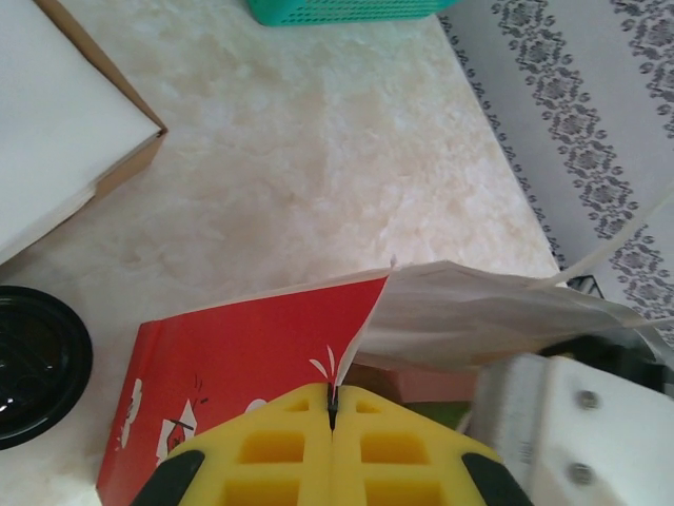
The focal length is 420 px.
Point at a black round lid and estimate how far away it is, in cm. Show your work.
Pixel: (32, 364)
Edge pixels: (46, 293), (46, 429)
Size in the image = 429 - 293 = 136 px
Real size: about 7.9 cm
Depth = focal length * real size / size in the image = 420 * 7.9 / 136 = 24.4 cm
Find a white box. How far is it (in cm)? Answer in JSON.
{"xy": [53, 137], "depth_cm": 25.9}
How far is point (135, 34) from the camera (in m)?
0.346
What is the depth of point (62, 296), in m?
0.282
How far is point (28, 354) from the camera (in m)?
0.247
